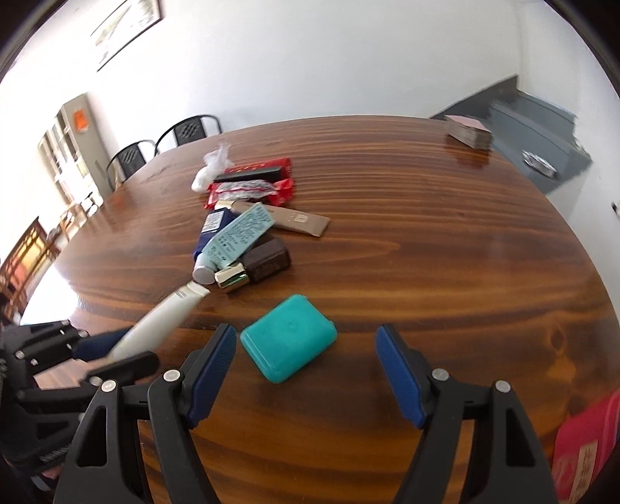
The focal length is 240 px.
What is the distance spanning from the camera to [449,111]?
122.2 centimetres

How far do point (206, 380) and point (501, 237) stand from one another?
0.265 metres

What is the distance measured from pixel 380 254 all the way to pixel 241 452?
0.173m

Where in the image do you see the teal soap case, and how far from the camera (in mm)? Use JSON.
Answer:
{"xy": [289, 337], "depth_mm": 132}

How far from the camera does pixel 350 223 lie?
0.722 feet

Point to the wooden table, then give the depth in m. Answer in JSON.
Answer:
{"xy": [445, 290], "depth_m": 0.153}

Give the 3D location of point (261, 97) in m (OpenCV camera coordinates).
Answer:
(-0.334, -1.277, 1.473)

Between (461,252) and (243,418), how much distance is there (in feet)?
0.678

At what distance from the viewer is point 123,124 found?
1.690 metres

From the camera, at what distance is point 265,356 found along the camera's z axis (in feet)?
0.413

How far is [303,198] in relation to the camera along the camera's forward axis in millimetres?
262

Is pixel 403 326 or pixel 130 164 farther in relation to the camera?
pixel 130 164

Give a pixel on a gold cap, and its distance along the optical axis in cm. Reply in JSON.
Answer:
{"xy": [232, 277], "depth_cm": 17.2}

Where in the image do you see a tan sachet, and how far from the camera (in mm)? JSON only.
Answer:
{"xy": [298, 221], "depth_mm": 220}

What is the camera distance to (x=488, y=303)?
13.7 cm

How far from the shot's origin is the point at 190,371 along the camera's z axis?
0.252 ft

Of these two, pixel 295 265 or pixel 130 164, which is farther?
pixel 130 164

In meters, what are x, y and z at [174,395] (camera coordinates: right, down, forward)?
(-0.044, 0.044, 0.063)

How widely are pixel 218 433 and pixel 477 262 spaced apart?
228 mm

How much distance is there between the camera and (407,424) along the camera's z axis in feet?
0.325

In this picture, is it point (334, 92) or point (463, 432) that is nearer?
point (463, 432)
